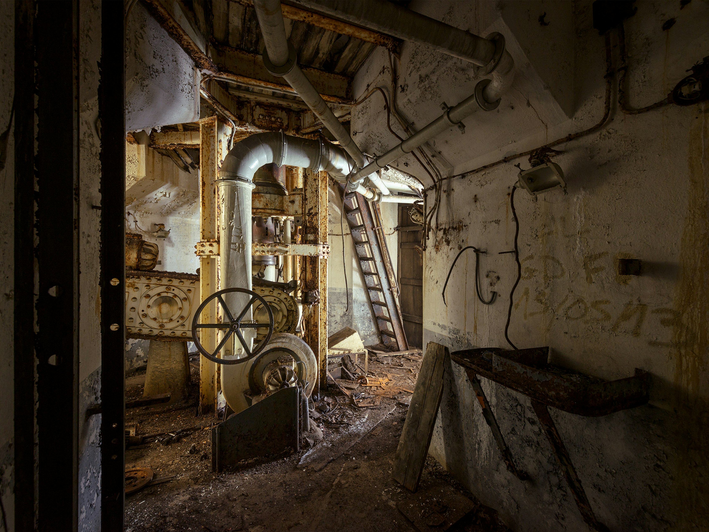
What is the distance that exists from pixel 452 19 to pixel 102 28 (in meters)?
1.72

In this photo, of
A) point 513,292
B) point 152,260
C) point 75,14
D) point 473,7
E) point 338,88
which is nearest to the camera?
point 75,14

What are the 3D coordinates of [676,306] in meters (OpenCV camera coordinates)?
(1.31, 0.16, 1.26)

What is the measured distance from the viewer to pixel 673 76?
1.26m

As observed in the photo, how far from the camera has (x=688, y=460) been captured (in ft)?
4.05

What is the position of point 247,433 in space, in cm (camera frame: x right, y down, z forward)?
(-96, 149, 273)

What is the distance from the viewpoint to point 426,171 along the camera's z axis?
9.14 feet

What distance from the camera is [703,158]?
118 cm

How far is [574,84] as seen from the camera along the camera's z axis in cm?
161

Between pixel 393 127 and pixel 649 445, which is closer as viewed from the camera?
pixel 649 445

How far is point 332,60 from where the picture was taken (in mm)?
2850

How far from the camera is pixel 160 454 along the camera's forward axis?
2.90 m

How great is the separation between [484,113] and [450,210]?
849 mm

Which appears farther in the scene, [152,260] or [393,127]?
[152,260]

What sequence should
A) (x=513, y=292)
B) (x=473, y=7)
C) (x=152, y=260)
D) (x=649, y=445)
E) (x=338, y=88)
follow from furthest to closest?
(x=152, y=260), (x=338, y=88), (x=513, y=292), (x=473, y=7), (x=649, y=445)

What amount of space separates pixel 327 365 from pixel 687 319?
3.94m

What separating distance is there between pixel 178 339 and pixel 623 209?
163 inches

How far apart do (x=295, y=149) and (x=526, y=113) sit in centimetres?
229

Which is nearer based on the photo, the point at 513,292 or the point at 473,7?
the point at 473,7

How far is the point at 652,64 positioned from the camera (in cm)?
133

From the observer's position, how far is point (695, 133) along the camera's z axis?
47.4 inches

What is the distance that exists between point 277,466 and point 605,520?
2329 mm

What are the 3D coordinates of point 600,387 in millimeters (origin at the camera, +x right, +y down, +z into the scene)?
(985, 486, 1242)
